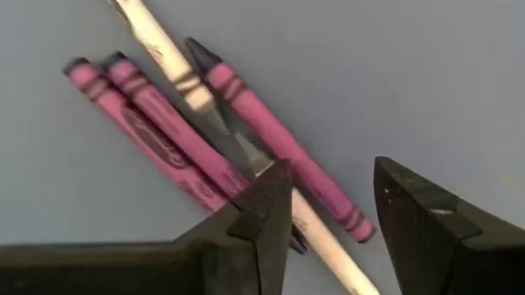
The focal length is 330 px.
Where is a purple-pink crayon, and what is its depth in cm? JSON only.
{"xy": [91, 82], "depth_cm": 10.4}
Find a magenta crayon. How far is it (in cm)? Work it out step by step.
Position in the image: (222, 78)
Edges: (186, 39), (369, 238)
Apparent span = √((369 − 186)² + (238 − 39)²) = 270 px
Real span ≈ 9.3 cm
Distance from the camera = focal length × real span / apparent span = 330 × 9.3 / 270 = 11.4 cm
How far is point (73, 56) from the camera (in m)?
0.11
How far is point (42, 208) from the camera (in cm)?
11.3
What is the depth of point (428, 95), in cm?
12.0
